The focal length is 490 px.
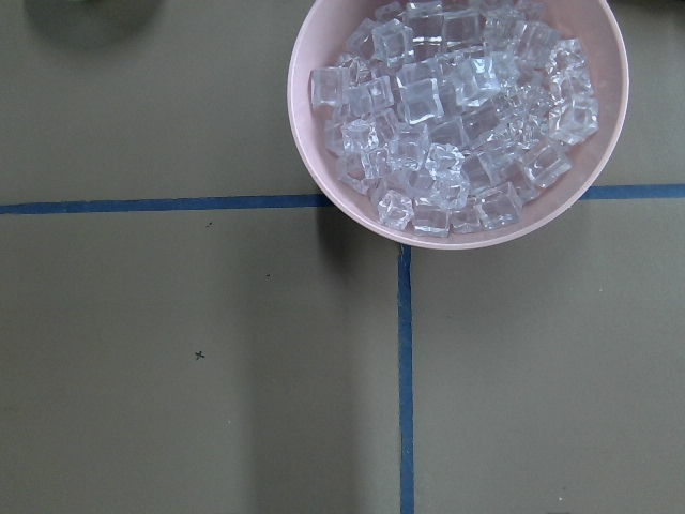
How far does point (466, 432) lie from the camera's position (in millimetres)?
379

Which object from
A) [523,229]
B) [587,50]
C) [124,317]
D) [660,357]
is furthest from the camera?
[124,317]

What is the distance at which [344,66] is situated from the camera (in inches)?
13.78

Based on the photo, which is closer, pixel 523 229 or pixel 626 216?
pixel 523 229

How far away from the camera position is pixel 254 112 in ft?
1.360

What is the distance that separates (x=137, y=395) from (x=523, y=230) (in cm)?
32.9

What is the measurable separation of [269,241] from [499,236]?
0.621 feet

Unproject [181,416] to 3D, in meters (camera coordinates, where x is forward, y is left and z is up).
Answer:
(0.405, 0.133, -0.132)

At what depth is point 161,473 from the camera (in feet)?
1.326

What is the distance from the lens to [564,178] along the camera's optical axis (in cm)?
32.0

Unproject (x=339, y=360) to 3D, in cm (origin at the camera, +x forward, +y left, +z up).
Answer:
(39.3, 0.3, -8.3)

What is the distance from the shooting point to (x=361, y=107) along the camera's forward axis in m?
0.343

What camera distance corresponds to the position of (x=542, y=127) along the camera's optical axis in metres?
0.325

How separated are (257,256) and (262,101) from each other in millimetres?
130

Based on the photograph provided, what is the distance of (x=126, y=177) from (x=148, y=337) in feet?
0.453

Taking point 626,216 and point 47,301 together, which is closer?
point 626,216

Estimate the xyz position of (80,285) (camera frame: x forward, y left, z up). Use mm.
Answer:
(423, 225, -26)

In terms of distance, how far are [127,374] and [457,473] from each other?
278 mm

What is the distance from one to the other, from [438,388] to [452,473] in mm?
65

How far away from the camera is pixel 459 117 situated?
1.075 feet

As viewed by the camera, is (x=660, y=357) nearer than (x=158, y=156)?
Yes

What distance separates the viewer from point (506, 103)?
12.84 inches

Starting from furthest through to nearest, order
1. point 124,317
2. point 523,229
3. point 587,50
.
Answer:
point 124,317 > point 587,50 > point 523,229
